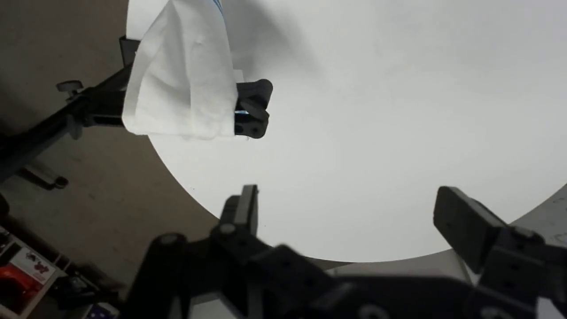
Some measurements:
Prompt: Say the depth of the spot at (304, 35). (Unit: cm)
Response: 55.9 cm

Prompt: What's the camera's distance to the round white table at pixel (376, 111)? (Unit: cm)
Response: 62.3 cm

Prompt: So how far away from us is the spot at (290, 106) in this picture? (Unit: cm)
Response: 64.2 cm

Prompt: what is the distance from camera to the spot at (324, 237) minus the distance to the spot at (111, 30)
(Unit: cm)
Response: -49.6 cm

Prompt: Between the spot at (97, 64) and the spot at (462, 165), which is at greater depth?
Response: the spot at (97, 64)

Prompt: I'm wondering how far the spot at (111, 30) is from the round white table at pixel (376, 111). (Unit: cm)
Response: 122.9 cm

